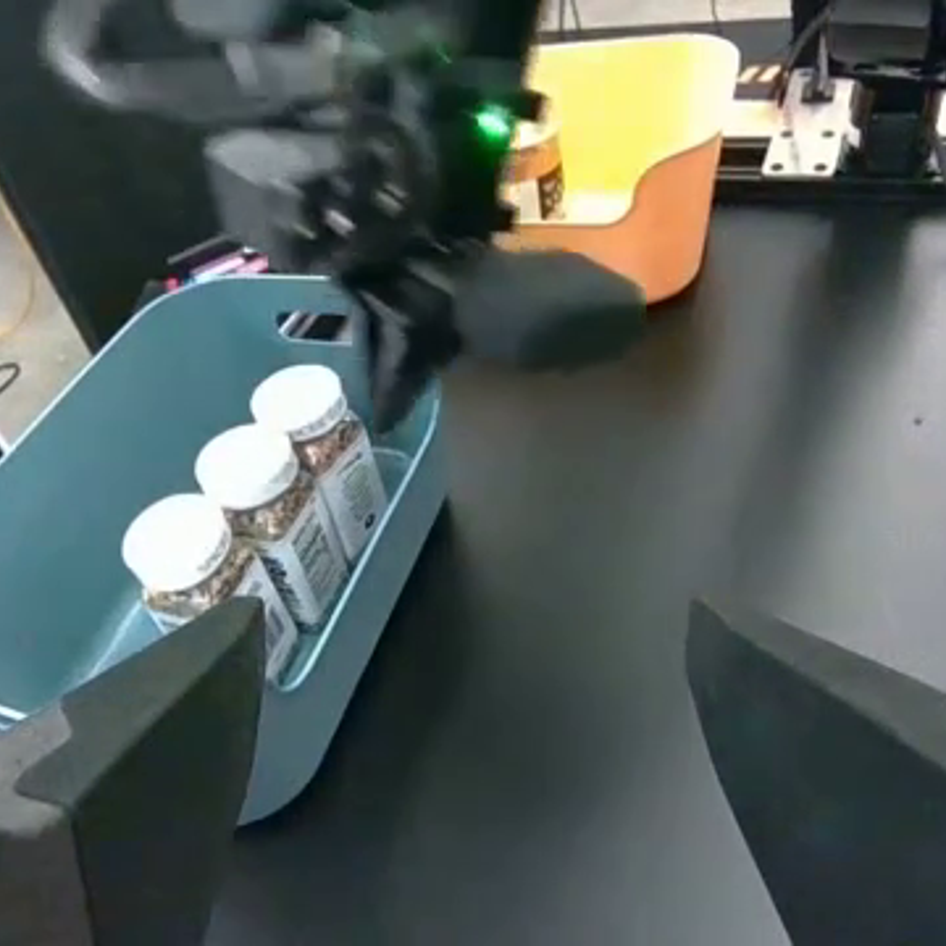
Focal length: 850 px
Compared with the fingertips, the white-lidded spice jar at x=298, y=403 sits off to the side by 62 mm to the left.
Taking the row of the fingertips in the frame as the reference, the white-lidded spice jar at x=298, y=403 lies above it.
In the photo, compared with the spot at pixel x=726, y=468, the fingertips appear lower.
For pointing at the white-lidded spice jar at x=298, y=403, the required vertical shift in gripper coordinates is down.
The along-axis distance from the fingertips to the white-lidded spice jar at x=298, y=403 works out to 308 mm.
